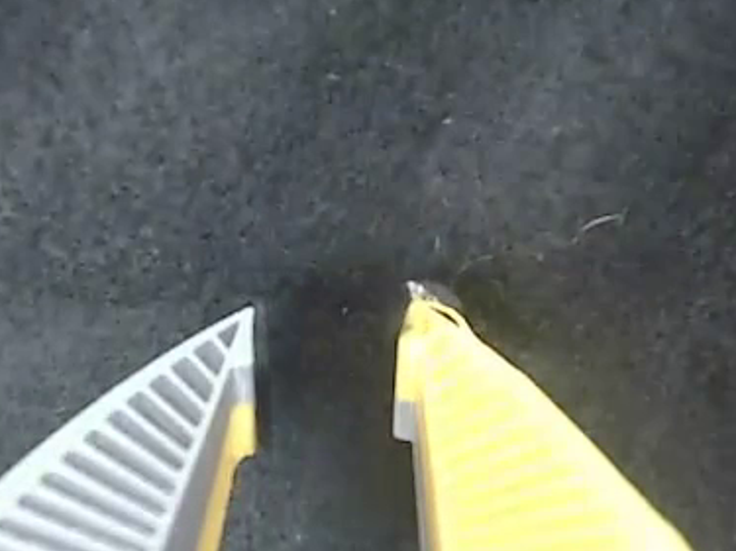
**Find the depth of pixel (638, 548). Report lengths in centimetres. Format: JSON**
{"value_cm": 8.7}

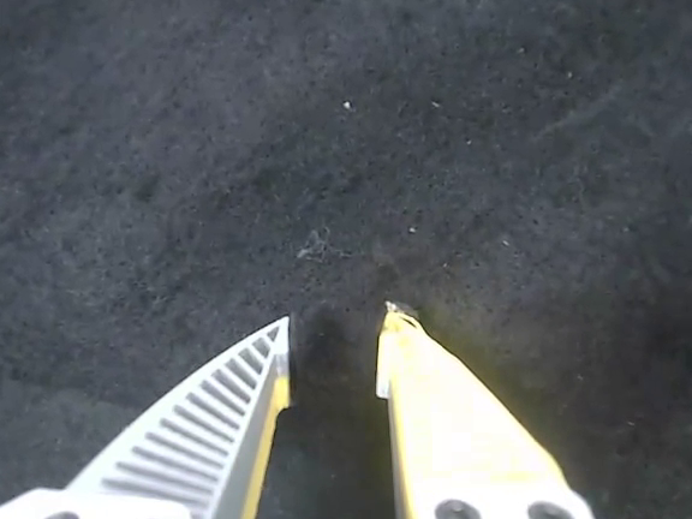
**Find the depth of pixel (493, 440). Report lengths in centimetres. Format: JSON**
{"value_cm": 8.9}

